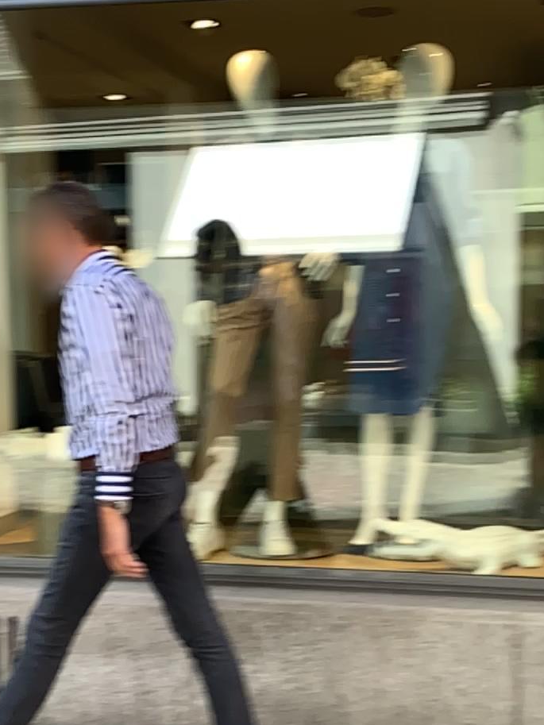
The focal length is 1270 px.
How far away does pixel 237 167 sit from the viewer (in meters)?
4.93

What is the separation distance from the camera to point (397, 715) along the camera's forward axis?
162 inches

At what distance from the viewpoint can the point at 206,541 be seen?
4.76 metres

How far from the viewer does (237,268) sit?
480 centimetres

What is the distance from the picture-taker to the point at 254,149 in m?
4.90

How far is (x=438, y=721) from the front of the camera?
4.08 meters

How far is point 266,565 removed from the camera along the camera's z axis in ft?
14.4

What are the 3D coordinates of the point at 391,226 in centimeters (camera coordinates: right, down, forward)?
(44, -50, 471)

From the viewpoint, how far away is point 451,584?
418 centimetres

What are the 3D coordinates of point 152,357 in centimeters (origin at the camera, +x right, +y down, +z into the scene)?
(-32, -1, 341)

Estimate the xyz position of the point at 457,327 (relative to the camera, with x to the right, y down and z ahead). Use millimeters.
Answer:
(685, -127, 4737)

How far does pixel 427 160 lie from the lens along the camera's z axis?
461 cm
